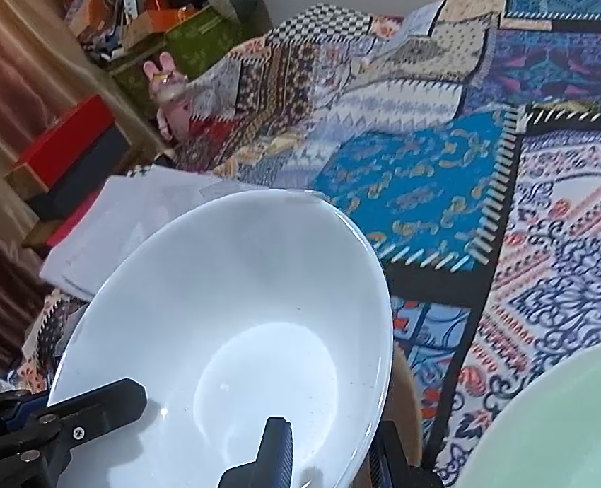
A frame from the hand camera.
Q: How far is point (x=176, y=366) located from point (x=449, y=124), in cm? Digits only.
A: 31.0
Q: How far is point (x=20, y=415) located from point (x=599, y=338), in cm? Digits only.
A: 26.7
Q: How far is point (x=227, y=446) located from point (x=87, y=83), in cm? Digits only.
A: 172.8
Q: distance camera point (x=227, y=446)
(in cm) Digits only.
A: 15.6
